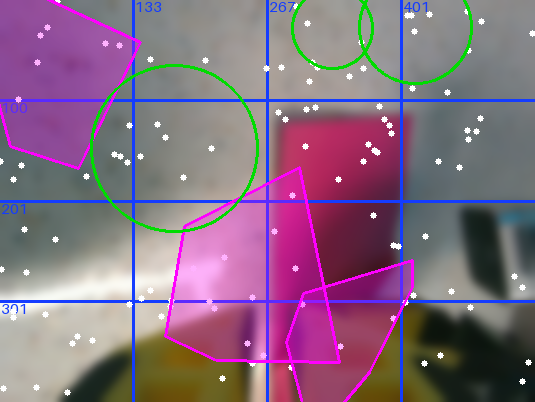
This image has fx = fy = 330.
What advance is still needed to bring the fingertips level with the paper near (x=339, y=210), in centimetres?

roughly 8 centimetres

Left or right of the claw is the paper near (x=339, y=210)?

right

